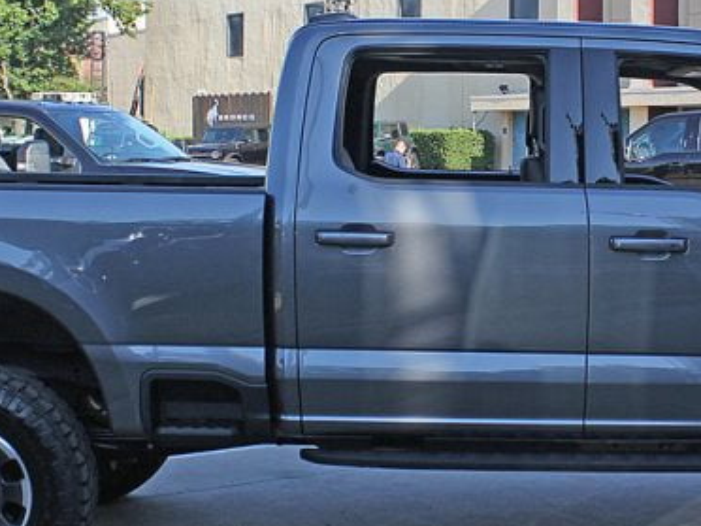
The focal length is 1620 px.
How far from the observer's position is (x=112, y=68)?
6607 cm

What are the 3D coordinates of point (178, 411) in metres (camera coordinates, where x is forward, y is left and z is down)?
(5.86, 0.61, 0.53)

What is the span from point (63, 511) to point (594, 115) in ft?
7.66

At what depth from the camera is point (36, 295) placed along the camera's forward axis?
5.75m

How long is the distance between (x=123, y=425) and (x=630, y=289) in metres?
1.85

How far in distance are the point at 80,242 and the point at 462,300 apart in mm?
1345

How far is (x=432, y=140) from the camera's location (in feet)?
24.7

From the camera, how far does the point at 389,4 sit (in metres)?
49.6

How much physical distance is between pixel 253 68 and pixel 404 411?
51.3 m

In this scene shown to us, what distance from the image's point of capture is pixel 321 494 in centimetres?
769

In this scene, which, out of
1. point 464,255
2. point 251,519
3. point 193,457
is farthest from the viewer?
point 193,457

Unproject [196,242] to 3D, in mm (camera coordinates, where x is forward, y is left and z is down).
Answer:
(5689, 529, -74)

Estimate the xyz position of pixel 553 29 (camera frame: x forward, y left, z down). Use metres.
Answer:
(5.95, -0.75, -0.87)

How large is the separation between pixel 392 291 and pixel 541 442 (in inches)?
29.4

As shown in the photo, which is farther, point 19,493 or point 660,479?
point 660,479

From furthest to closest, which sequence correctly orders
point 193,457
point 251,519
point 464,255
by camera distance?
point 193,457 → point 251,519 → point 464,255

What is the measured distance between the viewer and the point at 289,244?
5.68 meters

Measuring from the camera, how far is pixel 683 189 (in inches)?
226

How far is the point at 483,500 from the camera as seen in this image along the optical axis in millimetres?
7467

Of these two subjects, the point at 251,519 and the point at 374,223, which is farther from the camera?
the point at 251,519

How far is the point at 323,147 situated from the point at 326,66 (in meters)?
0.34

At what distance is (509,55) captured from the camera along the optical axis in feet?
19.5

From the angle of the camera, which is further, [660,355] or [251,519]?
[251,519]
